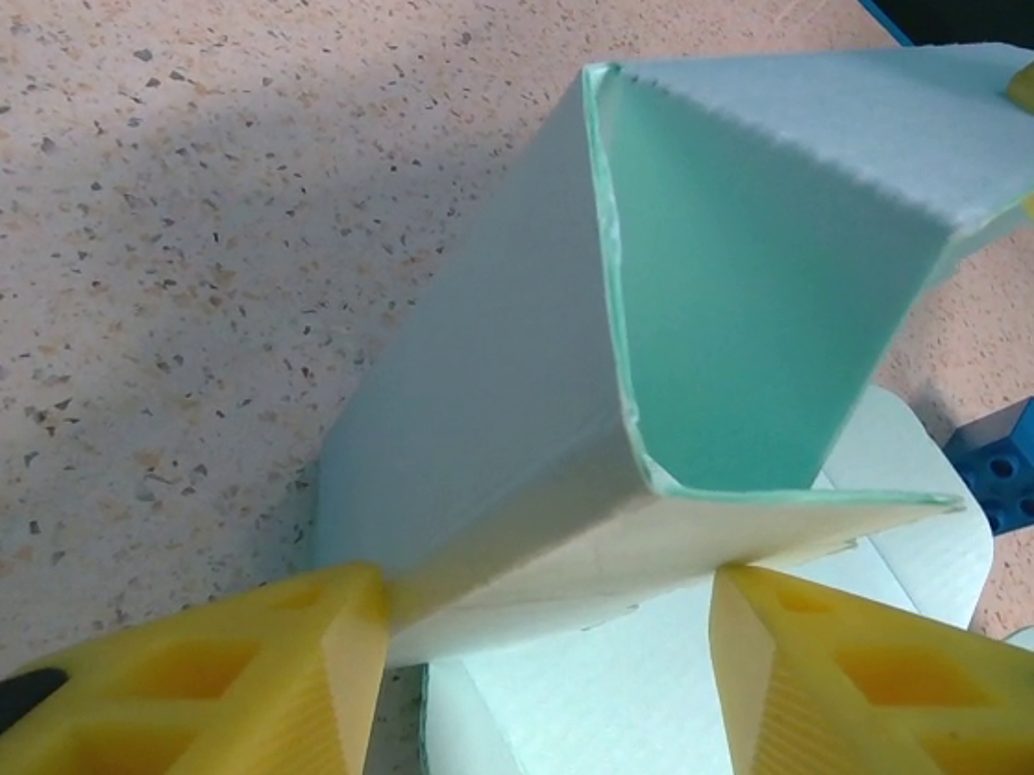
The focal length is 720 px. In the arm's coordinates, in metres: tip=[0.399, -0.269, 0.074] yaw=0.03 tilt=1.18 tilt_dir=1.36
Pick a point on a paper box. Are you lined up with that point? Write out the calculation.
Paper box: pixel (744, 282)
Where the gripper would land, going straight down: (547, 600)
Gap right in the picture ≈ -0.002 m
Gap up in the picture ≈ 0.021 m
Picture right, in the arm's axes = (cos(yaw), sin(yaw)) = (cos(0.03), sin(0.03)) = (1.000, 0.030)
Picture up, in the arm's axes = (-sin(yaw), cos(yaw)) = (-0.030, 1.000)
Move = gap right × picture right + gap up × picture up = -0.002 × (1.000, 0.030) + 0.021 × (-0.030, 1.000) = (-0.003, 0.021) m
Target = tip + move = (0.399, -0.269) + (-0.003, 0.021) = (0.396, -0.248) m
Length of the move = √((-0.003)² + 0.021²) = 0.021 m
Lined up (within 0.02 m)? 0.021 ≥ 0.02, so no
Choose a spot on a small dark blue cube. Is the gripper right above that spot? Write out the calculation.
Small dark blue cube: pixel (1016, 463)
Where the gripper would land, going straight down: (547, 600)
Gap right in the picture ≈ 0.205 m
Gap up in the picture ≈ 0.087 m
Picture right, in the arm's axes = (cos(yaw), sin(yaw)) = (cos(0.03), sin(0.03)) = (1.000, 0.030)
Picture up, in the arm's axes = (-sin(yaw), cos(yaw)) = (-0.030, 1.000)
Move = gap right × picture right + gap up × picture up = 0.205 × (1.000, 0.030) + 0.087 × (-0.030, 1.000) = (0.202, 0.093) m
Target = tip + move = (0.399, -0.269) + (0.202, 0.093) = (0.601, -0.176) m
Length of the move = √(0.202² + 0.093²) = 0.222 m
Lined up (within 0.02 m)? 0.222 ≥ 0.02, so no
